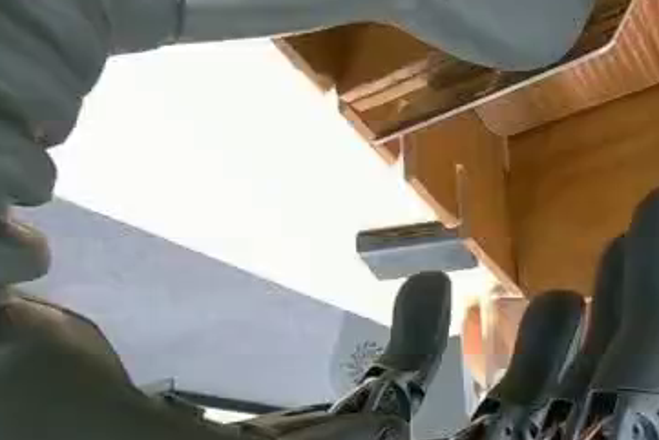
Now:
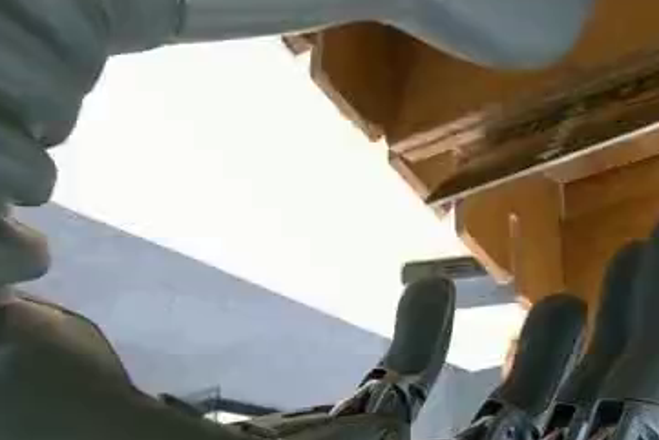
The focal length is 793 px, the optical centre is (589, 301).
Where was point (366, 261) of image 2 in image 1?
[324, 225]
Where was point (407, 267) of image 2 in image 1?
[363, 236]
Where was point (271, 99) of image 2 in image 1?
[219, 66]
